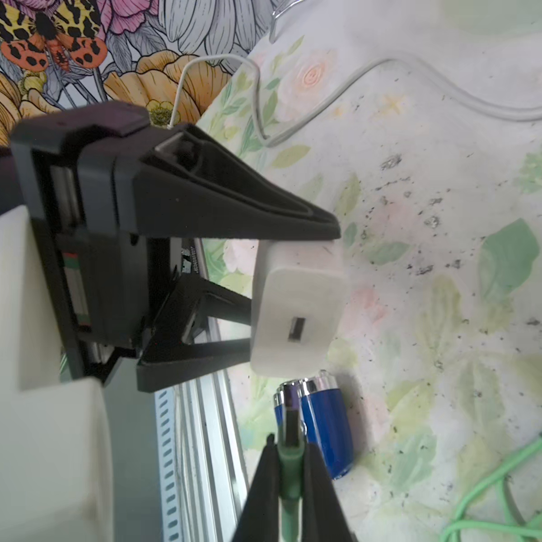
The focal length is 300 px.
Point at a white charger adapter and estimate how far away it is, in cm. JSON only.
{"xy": [301, 283], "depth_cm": 10.5}
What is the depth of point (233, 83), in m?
0.507
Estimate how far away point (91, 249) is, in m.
0.098
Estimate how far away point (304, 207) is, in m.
0.123
